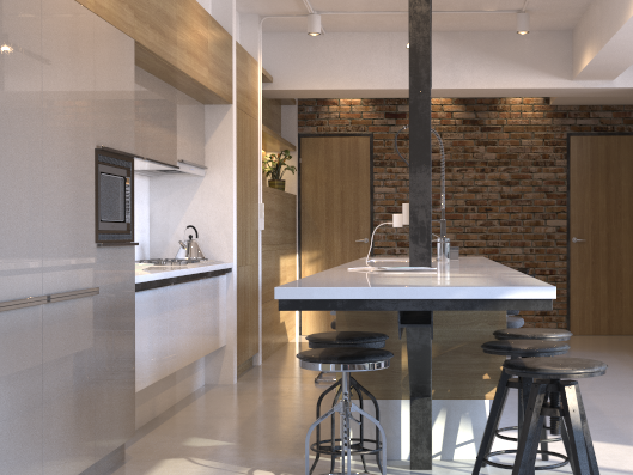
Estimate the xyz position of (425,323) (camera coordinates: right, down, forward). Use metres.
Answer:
(0.33, 0.26, 3.16)

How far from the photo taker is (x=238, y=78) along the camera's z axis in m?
7.85

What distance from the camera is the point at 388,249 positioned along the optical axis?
36.7ft

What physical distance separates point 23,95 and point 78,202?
0.67 metres

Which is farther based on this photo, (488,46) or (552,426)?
(488,46)

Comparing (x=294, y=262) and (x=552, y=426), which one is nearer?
(x=552, y=426)

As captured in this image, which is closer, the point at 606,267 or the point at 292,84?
the point at 292,84

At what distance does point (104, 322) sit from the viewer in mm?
4661

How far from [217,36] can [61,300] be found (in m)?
3.34

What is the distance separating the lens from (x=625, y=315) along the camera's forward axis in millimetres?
10899

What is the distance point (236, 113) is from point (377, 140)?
3.64 meters

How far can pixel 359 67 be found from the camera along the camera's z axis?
9.44 m

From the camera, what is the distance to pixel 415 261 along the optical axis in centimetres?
476

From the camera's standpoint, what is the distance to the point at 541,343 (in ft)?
13.5

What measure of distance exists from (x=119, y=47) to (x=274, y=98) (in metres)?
5.81

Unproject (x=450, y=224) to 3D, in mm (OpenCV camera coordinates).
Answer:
(1413, -139, 11105)

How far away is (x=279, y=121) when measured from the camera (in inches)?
434

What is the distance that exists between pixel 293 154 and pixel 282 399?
4.65 metres

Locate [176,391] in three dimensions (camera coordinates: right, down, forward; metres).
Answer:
(-0.88, 0.97, 6.80)

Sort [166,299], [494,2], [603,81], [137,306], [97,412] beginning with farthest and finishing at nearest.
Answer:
1. [603,81]
2. [494,2]
3. [166,299]
4. [137,306]
5. [97,412]

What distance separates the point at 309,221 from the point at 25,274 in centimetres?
753

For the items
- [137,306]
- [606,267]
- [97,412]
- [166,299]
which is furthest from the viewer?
[606,267]

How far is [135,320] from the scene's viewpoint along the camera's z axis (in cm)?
532
